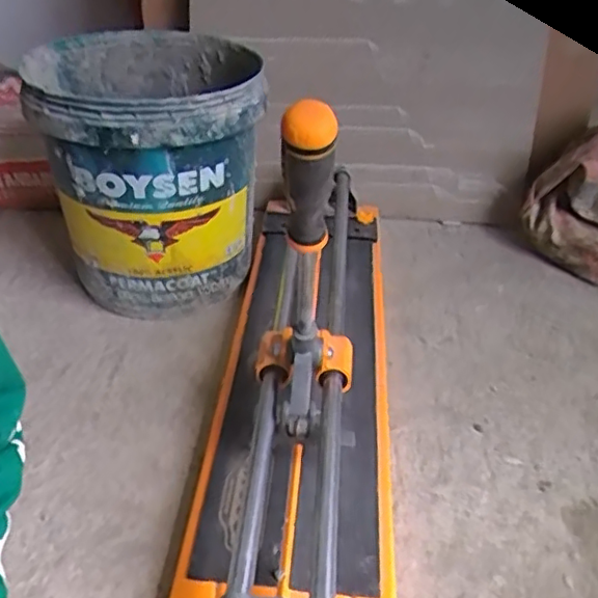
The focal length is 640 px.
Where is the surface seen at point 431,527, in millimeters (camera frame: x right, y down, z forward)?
(136, 236, 655)

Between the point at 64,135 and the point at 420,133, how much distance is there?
0.574m

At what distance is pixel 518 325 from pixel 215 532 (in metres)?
0.581

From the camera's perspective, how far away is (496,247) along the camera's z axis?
3.783 ft

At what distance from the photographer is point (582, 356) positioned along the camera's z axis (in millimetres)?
894

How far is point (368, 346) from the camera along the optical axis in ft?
2.669

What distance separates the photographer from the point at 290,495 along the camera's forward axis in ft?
2.060

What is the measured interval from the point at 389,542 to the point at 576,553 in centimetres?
19.8

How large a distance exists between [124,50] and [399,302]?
54.6cm

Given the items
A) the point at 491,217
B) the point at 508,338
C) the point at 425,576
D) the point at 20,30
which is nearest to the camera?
the point at 425,576

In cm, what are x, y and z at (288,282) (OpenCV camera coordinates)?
(-1.4, -2.0, 80.0)

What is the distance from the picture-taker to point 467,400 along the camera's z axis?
0.818m

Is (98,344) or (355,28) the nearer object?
(98,344)

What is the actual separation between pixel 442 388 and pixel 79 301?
525mm

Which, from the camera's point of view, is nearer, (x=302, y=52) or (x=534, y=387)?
(x=534, y=387)

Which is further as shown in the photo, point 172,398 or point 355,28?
point 355,28

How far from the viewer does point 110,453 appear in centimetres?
70.8

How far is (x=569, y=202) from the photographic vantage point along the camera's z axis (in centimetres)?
104.5

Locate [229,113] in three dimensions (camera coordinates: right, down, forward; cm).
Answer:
(-7.9, -21.1, 72.4)

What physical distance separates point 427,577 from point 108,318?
541 millimetres

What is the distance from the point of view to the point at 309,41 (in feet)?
3.193

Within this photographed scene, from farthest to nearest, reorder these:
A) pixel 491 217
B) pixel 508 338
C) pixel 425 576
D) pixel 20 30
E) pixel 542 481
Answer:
pixel 20 30 > pixel 491 217 > pixel 508 338 > pixel 542 481 > pixel 425 576

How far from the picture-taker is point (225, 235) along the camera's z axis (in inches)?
33.35
